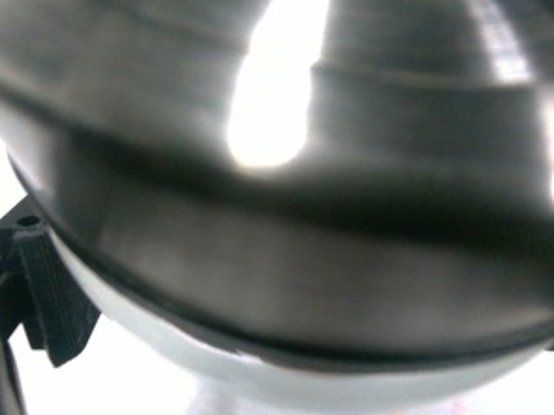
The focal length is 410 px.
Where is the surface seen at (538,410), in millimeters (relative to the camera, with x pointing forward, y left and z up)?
(164, -103, -80)

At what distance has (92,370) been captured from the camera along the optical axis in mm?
159

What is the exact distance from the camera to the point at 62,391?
0.506 ft

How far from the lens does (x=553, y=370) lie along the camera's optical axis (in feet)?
0.566

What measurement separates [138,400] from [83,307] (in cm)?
9.1

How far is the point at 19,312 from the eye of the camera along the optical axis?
0.074m

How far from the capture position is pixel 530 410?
0.536 feet

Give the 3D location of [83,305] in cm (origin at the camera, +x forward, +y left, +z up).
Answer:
(8.2, 4.0, -2.0)

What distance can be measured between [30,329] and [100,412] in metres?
0.093

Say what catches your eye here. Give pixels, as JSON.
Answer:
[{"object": "lid", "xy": [335, 171]}]

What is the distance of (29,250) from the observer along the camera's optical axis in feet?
0.230

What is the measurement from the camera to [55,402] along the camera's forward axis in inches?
5.98

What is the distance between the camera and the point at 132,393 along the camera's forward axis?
15.6 centimetres
